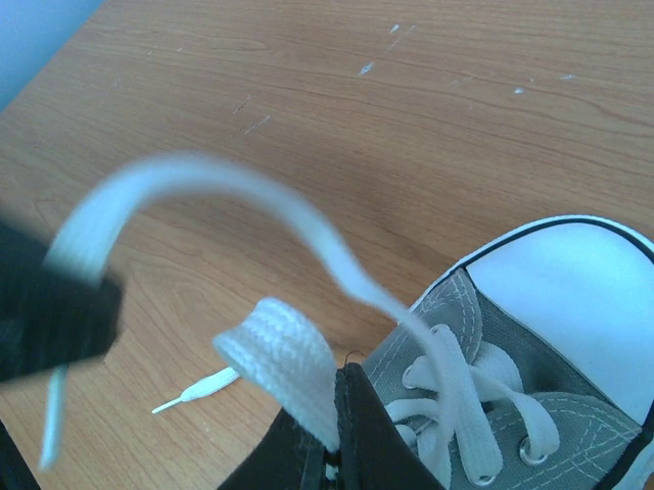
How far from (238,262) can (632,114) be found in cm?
21.9

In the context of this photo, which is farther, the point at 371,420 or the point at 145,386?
the point at 145,386

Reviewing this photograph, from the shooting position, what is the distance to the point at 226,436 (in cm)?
19.5

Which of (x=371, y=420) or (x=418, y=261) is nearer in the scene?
(x=371, y=420)

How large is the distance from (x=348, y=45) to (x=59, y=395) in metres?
0.301

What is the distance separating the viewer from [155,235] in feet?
0.900

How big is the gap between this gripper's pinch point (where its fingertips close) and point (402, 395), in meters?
0.045

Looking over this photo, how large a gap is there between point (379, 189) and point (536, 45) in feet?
0.411

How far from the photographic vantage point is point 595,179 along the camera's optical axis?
185mm

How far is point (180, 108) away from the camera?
33.1 centimetres

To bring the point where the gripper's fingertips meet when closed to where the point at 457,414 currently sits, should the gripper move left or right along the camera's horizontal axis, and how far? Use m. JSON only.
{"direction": "right", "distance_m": 0.036}

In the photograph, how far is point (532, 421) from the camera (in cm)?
10.8

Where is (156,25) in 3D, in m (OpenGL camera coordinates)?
(-0.178, 0.229, -0.414)

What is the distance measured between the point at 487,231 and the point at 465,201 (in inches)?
0.80

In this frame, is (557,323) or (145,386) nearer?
(557,323)

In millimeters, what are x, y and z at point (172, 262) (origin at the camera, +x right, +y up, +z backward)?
(-100, -12, -258)

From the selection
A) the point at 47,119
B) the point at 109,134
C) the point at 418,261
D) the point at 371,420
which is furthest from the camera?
the point at 47,119

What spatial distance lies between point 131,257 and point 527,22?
29.5 cm

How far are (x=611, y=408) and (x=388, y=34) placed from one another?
25.8 centimetres

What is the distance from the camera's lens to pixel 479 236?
0.633 ft

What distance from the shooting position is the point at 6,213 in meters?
0.357

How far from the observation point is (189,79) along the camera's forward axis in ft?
1.134

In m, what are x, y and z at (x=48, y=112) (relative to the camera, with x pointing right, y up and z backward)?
(-0.293, 0.138, -0.416)

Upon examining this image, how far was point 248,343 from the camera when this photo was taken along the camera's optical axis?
81 millimetres

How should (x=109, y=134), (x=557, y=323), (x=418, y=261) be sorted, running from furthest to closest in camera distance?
(x=109, y=134)
(x=418, y=261)
(x=557, y=323)

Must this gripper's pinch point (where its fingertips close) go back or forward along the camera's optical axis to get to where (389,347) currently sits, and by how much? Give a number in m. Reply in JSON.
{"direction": "forward", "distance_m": 0.050}

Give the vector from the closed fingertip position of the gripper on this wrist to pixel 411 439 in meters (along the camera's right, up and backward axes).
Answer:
(0.023, -0.022, -0.017)
